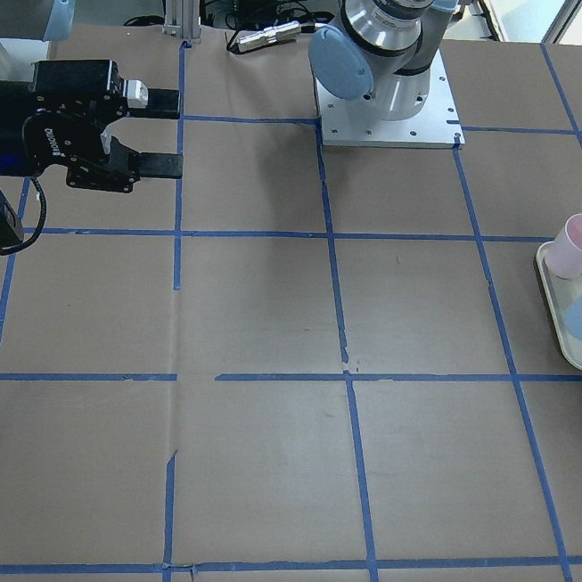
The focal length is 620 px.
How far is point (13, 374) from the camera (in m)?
0.842
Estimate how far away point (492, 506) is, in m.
0.785
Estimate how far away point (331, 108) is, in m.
1.099
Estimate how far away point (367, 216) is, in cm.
100.3
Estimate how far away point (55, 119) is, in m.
0.470
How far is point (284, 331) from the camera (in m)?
0.898
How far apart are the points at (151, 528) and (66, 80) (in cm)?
53.9
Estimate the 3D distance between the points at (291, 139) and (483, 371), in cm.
49.5
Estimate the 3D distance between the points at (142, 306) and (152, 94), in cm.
48.8
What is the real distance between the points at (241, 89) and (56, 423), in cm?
67.3
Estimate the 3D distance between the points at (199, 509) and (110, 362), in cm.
23.3
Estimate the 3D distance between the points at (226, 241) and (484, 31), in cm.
180.8
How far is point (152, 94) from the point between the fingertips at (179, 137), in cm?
5.9
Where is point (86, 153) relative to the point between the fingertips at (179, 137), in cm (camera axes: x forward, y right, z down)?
0.5, -7.8, 1.2
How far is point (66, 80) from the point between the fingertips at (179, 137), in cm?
10.5
